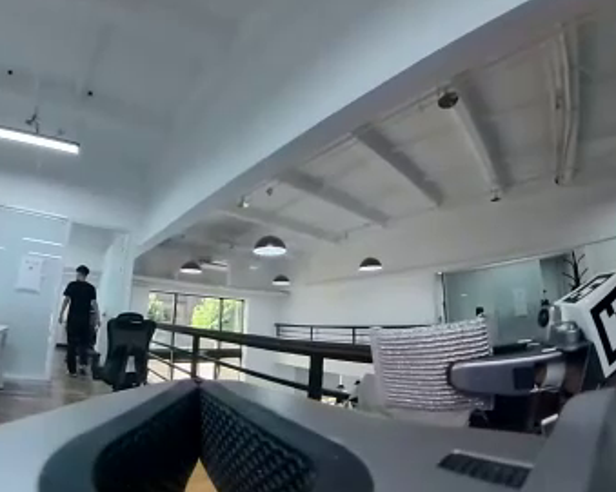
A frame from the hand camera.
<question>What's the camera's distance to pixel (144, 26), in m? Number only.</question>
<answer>1.90</answer>
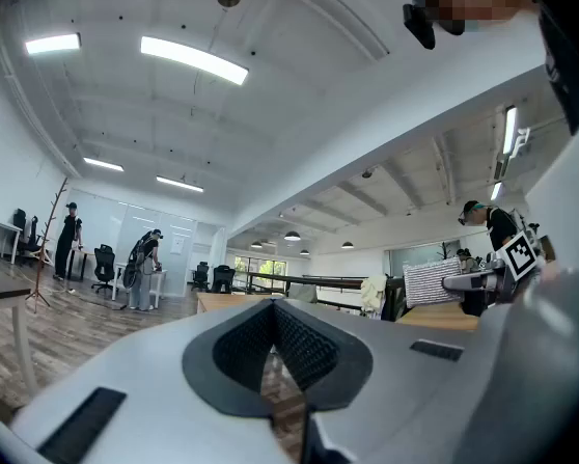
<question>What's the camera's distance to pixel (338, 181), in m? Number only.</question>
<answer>1.84</answer>
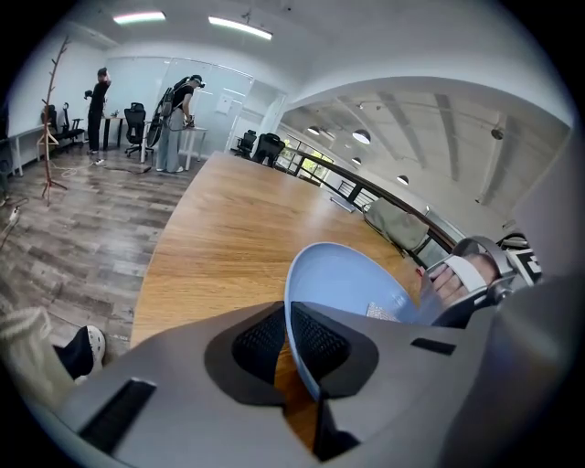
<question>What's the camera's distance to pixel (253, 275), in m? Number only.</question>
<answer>0.15</answer>
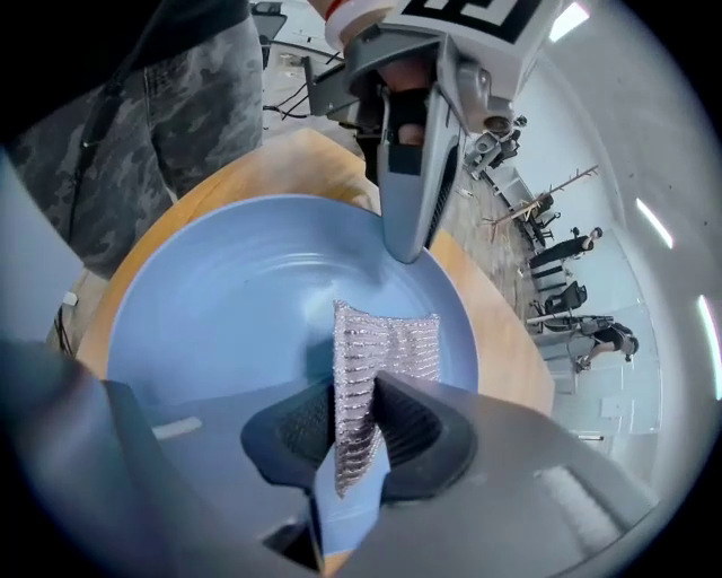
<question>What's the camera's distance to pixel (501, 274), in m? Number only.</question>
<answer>1.96</answer>
